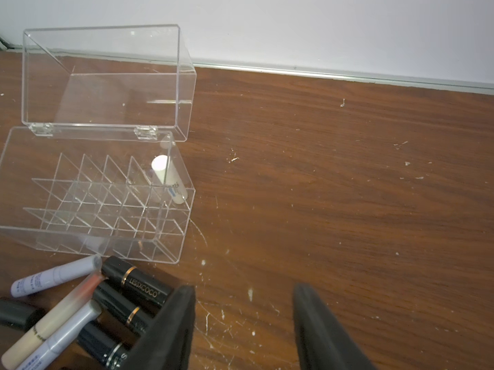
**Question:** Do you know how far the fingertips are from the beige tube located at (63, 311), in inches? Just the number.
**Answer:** 8.9

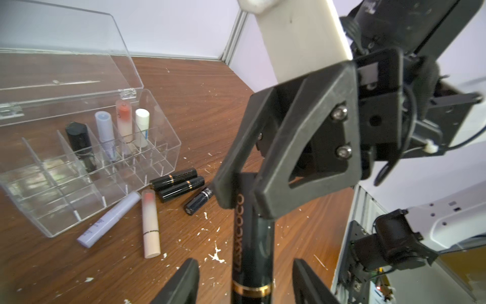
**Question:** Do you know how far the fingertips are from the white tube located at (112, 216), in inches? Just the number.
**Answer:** 8.6

